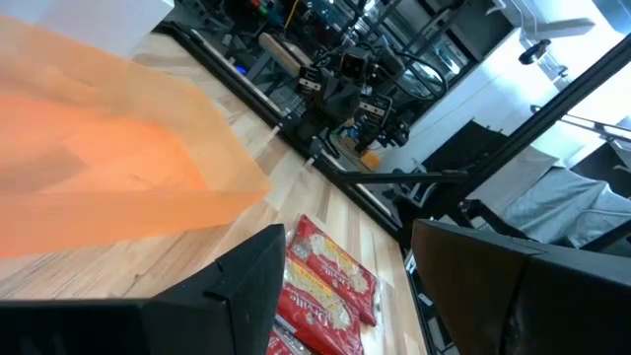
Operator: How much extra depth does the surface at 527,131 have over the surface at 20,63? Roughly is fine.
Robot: 443 mm
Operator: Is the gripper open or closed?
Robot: It is open.
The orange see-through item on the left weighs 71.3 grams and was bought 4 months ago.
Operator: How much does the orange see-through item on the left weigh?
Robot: The orange see-through item weighs 71.3 grams.
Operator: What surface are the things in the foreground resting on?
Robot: They are resting on a light wooden tabletop.
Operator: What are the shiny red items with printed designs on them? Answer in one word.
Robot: Packets
